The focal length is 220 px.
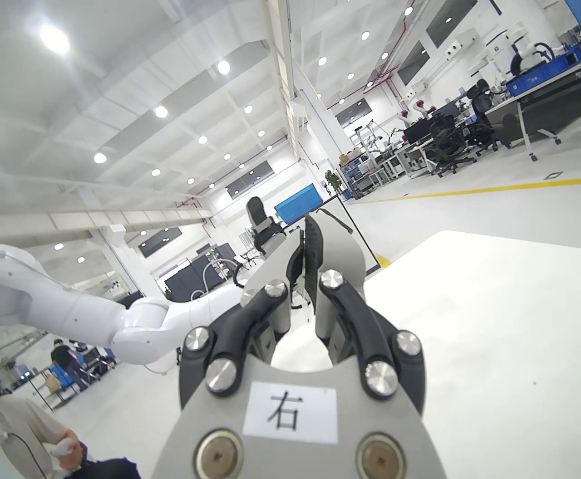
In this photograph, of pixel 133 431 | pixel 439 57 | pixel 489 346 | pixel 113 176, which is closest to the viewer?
pixel 489 346

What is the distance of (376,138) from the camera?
242.61 inches

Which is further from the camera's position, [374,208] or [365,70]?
[365,70]

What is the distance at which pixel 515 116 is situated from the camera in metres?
2.686

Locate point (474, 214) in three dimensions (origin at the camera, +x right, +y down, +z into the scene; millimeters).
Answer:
(1746, -132, 2049)

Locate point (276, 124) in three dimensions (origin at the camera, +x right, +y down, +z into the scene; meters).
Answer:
(-0.520, -2.942, 6.120)

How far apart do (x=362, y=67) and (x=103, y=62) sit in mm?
5678

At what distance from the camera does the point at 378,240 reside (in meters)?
3.070

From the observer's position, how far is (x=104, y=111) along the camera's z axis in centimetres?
281.3

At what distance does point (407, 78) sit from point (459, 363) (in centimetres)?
827.4

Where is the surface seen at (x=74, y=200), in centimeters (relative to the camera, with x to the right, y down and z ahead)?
(-418.0, -51.2, 374.3)

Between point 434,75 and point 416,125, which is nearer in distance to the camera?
point 416,125

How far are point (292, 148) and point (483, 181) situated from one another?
15.819 ft

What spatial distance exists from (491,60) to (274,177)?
4.945 m

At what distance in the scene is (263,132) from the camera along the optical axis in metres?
6.019

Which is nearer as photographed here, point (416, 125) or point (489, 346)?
point (489, 346)

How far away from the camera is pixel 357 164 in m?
6.260

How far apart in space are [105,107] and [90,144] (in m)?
0.764

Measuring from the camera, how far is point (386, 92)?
6.397 meters

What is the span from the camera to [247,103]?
466.2cm

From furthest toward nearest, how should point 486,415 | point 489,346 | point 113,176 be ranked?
point 113,176 → point 489,346 → point 486,415

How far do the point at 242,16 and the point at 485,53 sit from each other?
3.555 meters

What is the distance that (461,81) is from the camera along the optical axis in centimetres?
527.7
